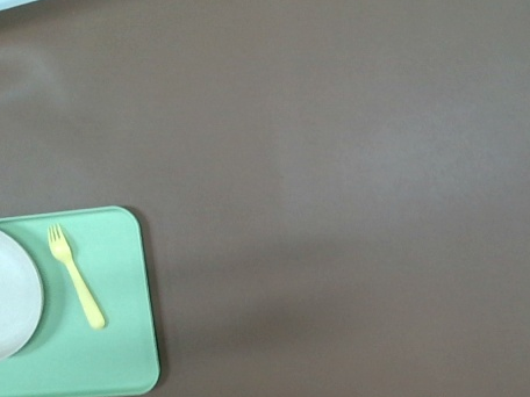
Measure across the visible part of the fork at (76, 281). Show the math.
Physical span ~ 15.7 cm
Endpoints: (50, 227), (99, 329)
Span in the image = sqrt((99 - 50)**2 + (329 - 227)**2) = 113 px
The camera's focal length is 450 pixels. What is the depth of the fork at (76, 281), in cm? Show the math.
Distance from the camera = focal length * physical span / span in the image = 450 * 15.7 / 113 = 62.5 cm
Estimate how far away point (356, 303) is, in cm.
60.6
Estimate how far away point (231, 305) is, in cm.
61.8
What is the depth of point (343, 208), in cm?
59.5
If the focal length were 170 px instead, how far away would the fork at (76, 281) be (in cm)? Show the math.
Distance from the camera = focal length * physical span / span in the image = 170 * 15.7 / 113 = 23.6 cm
